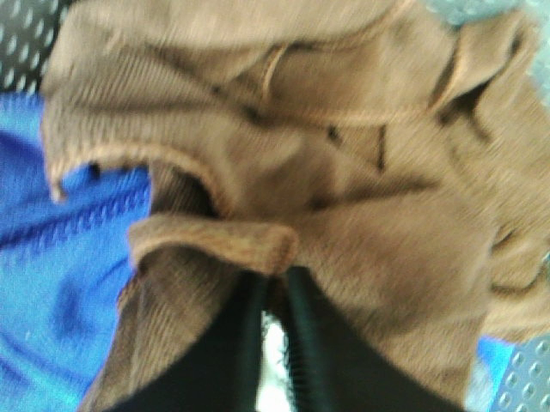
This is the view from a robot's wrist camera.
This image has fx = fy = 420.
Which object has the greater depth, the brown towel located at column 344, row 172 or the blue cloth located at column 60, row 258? The brown towel.
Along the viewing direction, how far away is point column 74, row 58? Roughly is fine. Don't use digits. Fifteen centimetres.
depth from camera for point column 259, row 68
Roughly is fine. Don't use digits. Sixteen centimetres.
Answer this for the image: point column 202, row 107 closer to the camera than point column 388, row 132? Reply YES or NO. YES.
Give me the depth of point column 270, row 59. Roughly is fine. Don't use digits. Sixteen centimetres.
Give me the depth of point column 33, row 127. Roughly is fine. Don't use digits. Fourteen centimetres.
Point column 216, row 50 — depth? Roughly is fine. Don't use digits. Fifteen centimetres.
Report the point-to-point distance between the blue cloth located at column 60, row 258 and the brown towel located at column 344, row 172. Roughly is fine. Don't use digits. Ten centimetres.
